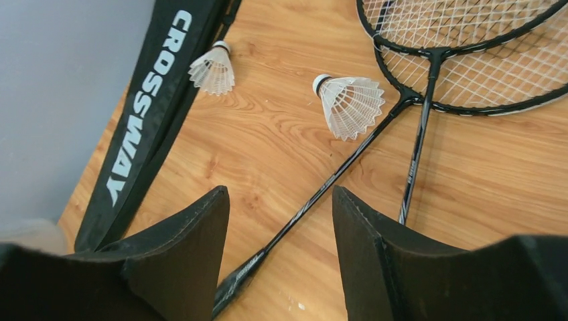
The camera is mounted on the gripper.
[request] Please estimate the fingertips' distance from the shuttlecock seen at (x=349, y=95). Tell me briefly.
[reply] The shuttlecock seen at (x=349, y=95) lies roughly 6.8 in from the fingertips.
